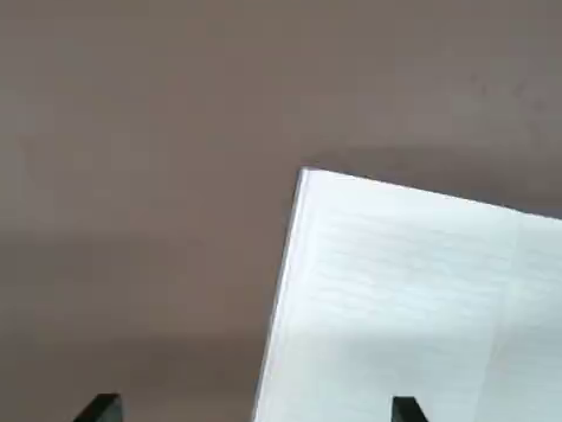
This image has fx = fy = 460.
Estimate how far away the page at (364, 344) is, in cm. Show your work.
Real span: about 14.4 cm
Edges: (272, 325), (485, 369)
Span in pixels = sqrt((485 - 272)^2 + (369 - 325)^2) = 217 px
Depth = focal length * real span / span in pixels = 460 * 14.4 / 217 = 30.5 cm
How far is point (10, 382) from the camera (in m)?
0.290
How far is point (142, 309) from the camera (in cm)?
28.9
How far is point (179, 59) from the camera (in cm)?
27.0
